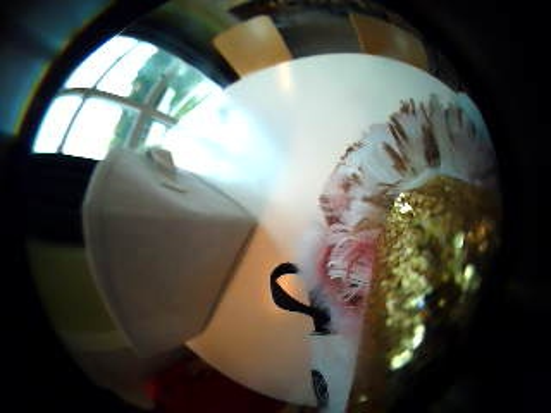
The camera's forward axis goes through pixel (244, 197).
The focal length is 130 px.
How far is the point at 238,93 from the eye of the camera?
0.245 metres
